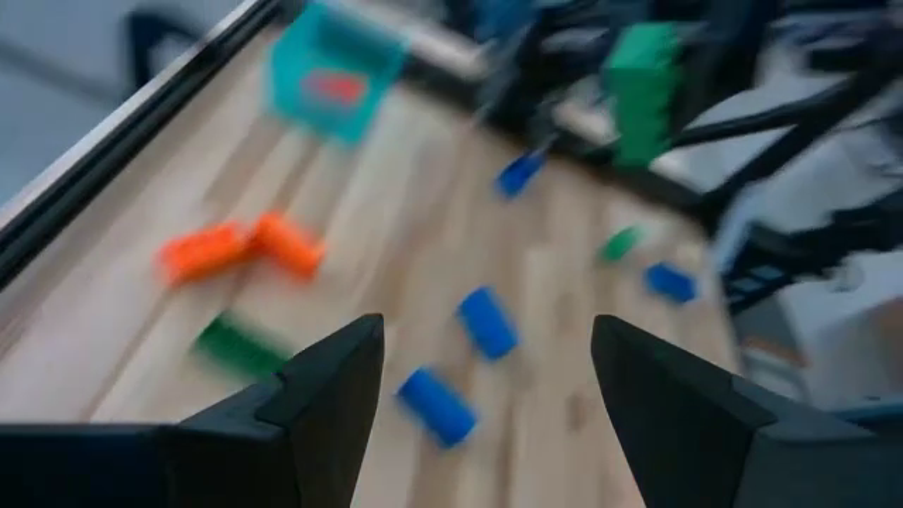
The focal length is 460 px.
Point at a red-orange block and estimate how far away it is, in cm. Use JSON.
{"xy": [199, 254], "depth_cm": 36.9}
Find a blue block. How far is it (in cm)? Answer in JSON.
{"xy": [438, 404], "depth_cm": 36.6}
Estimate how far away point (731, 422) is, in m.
0.063
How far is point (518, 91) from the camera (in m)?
0.652
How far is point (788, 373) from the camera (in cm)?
209.6
